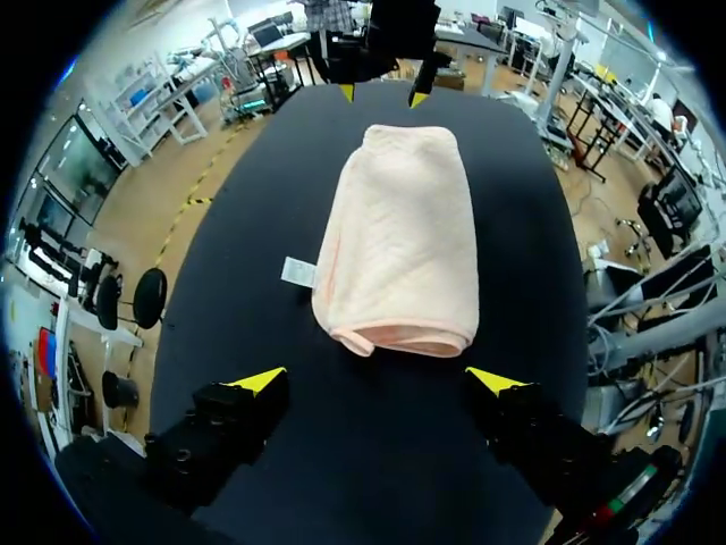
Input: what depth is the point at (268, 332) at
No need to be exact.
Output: Somewhere near 0.28 m.
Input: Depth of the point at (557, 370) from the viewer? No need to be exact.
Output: 0.23 m.
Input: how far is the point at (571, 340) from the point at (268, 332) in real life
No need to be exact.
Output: Somewhere around 0.41 m.
